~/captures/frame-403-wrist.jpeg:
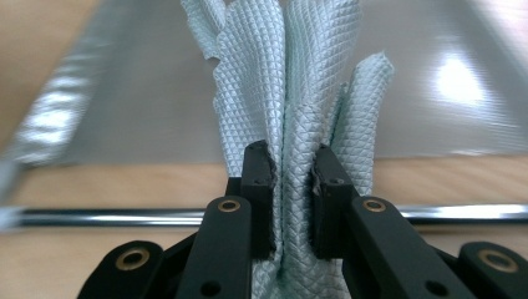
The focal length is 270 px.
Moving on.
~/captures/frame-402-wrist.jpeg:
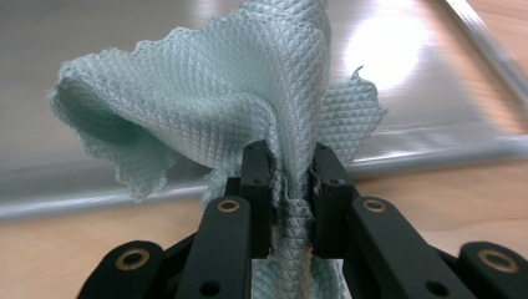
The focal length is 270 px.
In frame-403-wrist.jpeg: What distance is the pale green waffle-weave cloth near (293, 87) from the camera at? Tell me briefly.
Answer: The pale green waffle-weave cloth near (293, 87) sits about 3.4in away.
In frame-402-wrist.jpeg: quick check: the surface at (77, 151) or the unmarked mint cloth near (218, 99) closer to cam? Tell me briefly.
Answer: It looks like the unmarked mint cloth near (218, 99) is nearer.
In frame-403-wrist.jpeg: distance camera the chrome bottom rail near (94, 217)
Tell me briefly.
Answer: The depth is 4.7in.
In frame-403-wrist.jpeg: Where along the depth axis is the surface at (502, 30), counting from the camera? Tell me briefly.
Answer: It's roughly 6.5in from the lens.
